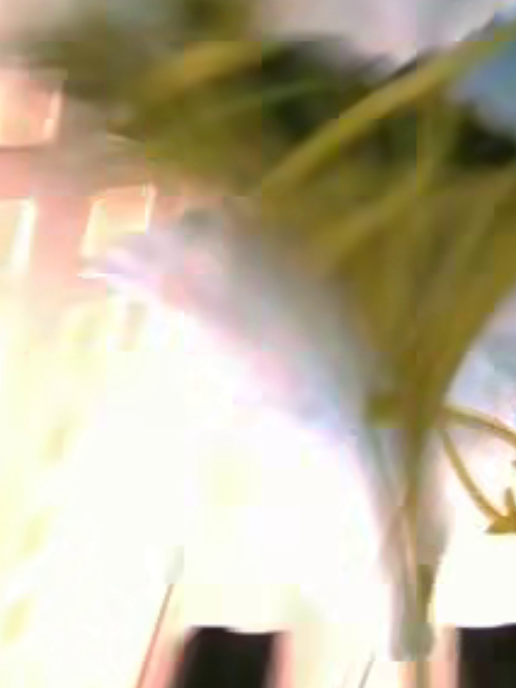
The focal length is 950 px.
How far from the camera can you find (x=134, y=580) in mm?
261

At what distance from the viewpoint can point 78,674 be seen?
10.58 inches

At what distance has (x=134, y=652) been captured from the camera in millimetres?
267

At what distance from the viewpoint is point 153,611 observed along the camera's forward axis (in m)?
0.262
